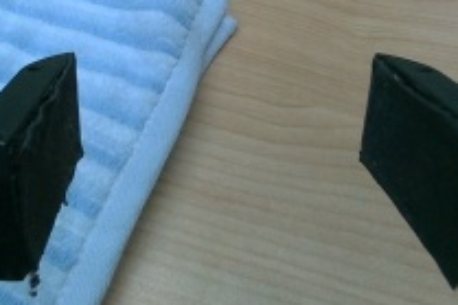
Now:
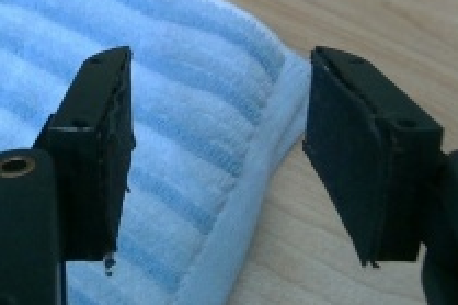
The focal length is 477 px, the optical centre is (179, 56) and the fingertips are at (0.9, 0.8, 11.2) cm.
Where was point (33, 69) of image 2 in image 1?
[24, 17]
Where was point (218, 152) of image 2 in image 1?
[164, 44]
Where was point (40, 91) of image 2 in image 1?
[31, 28]
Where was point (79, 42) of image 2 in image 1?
out of view
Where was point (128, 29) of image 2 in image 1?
out of view
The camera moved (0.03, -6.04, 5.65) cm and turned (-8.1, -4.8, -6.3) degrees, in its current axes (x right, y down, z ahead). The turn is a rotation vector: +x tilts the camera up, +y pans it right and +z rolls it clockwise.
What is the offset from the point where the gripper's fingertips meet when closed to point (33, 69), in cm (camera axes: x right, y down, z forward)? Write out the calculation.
Same point in image 1: (24, 17)
Lens distortion: small
Without the rotation = (24, 17) rotated by (8.1, 4.8, 6.3) degrees = (73, -65)
Shift in y = -65 - 69 = -134 px
Pixels from centre = -65 - 56 = -121 px
Depth = (focal length * move down - pixels from centre * move ahead) / shift = (477 * (-6.04) - (-121) * 5.65) / (-134) = (-2881.08 - (-683.65)) / (-134) = -2197.43 / (-134) = 16.4 cm
Right of the camera = (x - centre x) * depth / focal length = (33 - 179) * 16.4 / 477 = -5.0 cm
Down from the camera = (y - centre y) * depth / focal length = (69 - 56) * 16.4 / 477 = 0.4 cm
Offset = (right, down, depth) - fingertips = (-5.0, 0.4, 16.4) - (0.9, 0.8, 11.2) = (-5.9, -0.4, 5.2) cm
Would closing now pinch that exact spot? no
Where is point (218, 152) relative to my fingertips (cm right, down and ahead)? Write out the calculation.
Same point in image 1: (164, 44)
Lens distortion: small
Without the rotation = (164, 44) rotated by (8.1, 4.8, 6.3) degrees = (209, -24)
Shift in y = -24 - 152 = -176 px
Pixels from centre = -24 - 56 = -80 px
Depth = (focal length * move down - pixels from centre * move ahead) / shift = (477 * (-6.04) - (-80) * 5.65) / (-176) = (-2881.08 - (-452)) / (-176) = -2429.08 / (-176) = 13.8 cm
Right of the camera = (x - centre x) * depth / focal length = (218 - 179) * 13.8 / 477 = 1.1 cm
Down from the camera = (y - centre y) * depth / focal length = (152 - 56) * 13.8 / 477 = 2.8 cm
Offset = (right, down, depth) - fingertips = (1.1, 2.8, 13.8) - (0.9, 0.8, 11.2) = (0.2, 2.0, 2.6) cm
Would closing now pinch that exact spot? no
